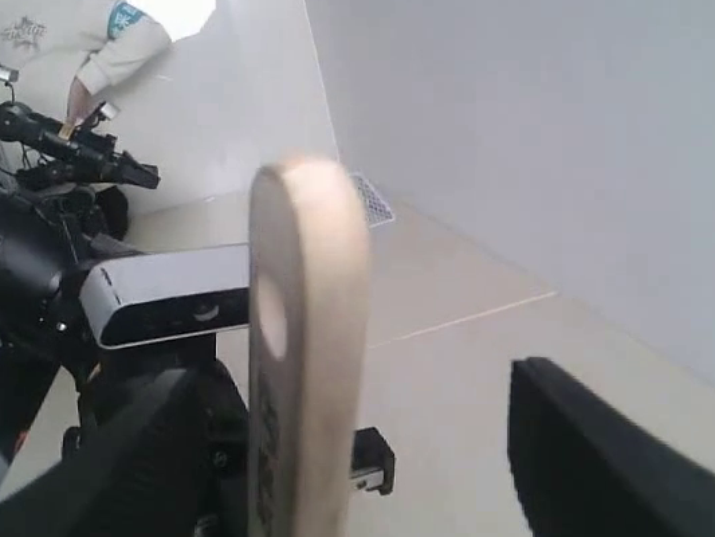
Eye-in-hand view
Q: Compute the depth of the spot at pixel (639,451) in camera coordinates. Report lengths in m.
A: About 0.090 m
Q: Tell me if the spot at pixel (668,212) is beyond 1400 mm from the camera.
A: No
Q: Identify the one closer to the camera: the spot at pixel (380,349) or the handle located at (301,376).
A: The handle located at (301,376)
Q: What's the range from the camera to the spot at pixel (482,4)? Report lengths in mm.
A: About 889 mm
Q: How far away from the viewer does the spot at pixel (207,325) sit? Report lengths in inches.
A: About 9.7 in
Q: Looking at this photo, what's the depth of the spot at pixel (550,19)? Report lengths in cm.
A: About 73.7 cm
